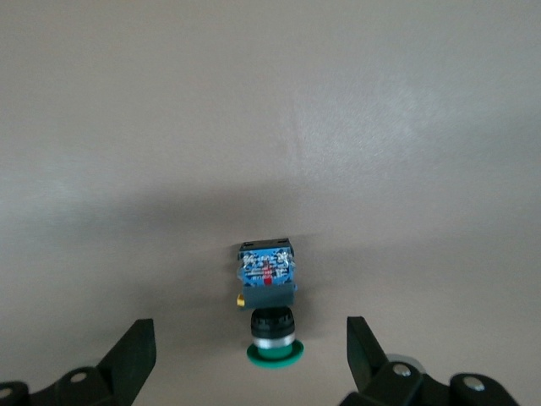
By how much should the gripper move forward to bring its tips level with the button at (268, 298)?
Approximately 4.5 cm.

